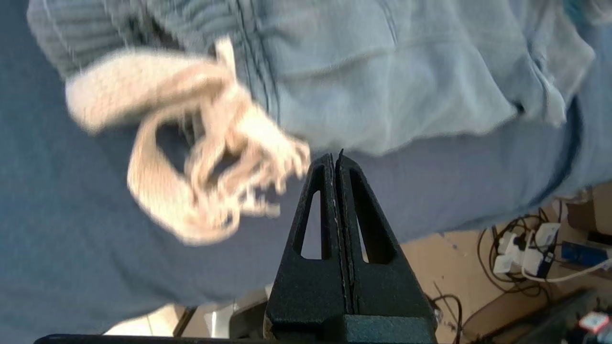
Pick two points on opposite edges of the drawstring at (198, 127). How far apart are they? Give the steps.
Actual size ≈ 7.7 cm
Endpoints: (127, 180), (248, 91)
Apparent size = √((248 - 127)² + (180 - 91)²) = 150 px
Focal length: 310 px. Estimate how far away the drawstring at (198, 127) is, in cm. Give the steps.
Distance = focal length · actual size / apparent size = 310 · 7.7 / 150 = 15.9 cm
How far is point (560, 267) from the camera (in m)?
1.130
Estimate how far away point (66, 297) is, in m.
0.200
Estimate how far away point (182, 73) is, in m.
0.140
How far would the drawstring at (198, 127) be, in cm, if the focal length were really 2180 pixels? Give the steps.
Distance = focal length · actual size / apparent size = 2180 · 7.7 / 150 = 111.9 cm
